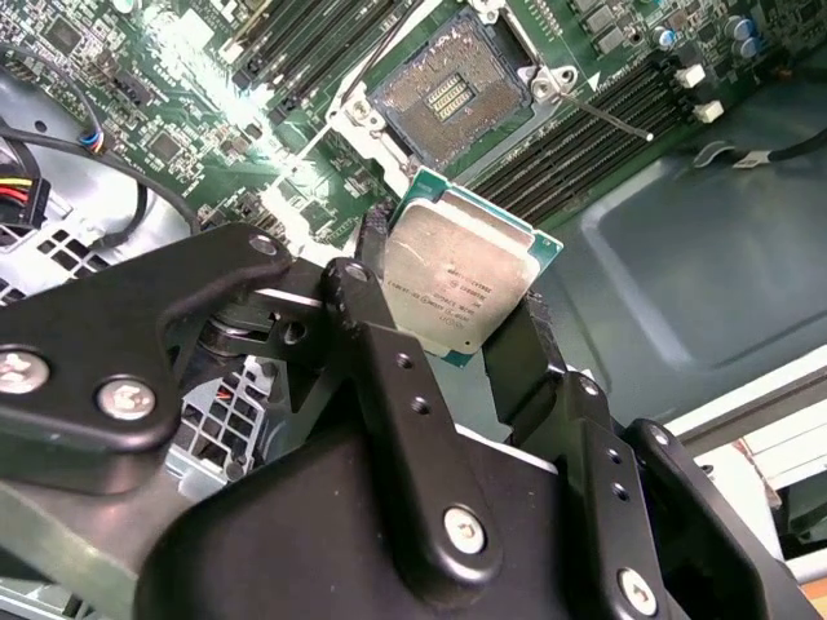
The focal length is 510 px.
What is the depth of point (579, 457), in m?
0.09
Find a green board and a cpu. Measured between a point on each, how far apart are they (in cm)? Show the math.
Green board: pixel (168, 142), depth ≈ 25.0 cm
Cpu: pixel (463, 265), depth ≈ 14.2 cm
Offset in the image plane ≈ 15.1 cm
Depth offset = 25.0 - 14.2 = 10.8 cm
Distance = √(offset in the image plane² + depth offset²) = √(15.1² + 10.8²) = 18.6 cm
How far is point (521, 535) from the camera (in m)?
0.08
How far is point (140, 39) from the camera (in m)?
0.22
